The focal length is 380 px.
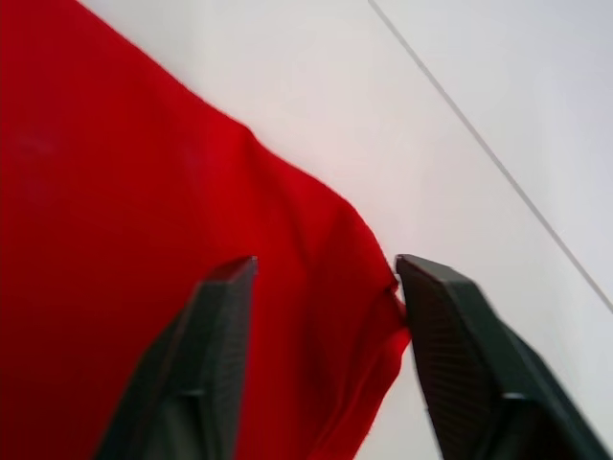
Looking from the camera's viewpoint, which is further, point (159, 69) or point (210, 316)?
point (159, 69)

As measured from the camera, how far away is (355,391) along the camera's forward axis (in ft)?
0.299

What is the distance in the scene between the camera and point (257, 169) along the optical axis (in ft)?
0.386

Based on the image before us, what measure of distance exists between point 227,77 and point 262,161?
45 millimetres

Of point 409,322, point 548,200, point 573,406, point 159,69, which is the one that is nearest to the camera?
point 573,406

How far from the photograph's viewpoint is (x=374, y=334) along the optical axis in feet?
0.306

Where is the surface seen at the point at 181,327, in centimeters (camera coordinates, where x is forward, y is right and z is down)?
(6.5, -2.1, 1.7)

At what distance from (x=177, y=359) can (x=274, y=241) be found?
5.6 centimetres

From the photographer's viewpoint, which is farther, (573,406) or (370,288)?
(370,288)

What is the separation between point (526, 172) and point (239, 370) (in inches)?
6.23

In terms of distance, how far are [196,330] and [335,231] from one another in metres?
0.059

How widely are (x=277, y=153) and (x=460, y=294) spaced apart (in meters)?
0.087

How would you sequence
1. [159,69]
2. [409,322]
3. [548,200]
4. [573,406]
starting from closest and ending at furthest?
[573,406] → [409,322] → [159,69] → [548,200]

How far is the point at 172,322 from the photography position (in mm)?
66

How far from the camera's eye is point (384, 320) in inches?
3.67

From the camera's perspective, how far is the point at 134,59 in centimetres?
12.1

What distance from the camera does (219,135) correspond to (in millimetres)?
123

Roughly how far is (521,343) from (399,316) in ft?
0.107

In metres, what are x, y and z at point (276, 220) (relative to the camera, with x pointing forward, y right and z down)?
(0.113, -0.009, -0.002)

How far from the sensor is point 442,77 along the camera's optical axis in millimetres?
176

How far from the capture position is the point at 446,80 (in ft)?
0.579

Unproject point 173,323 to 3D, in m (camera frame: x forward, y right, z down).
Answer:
(0.066, -0.023, 0.017)

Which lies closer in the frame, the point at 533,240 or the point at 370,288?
the point at 370,288
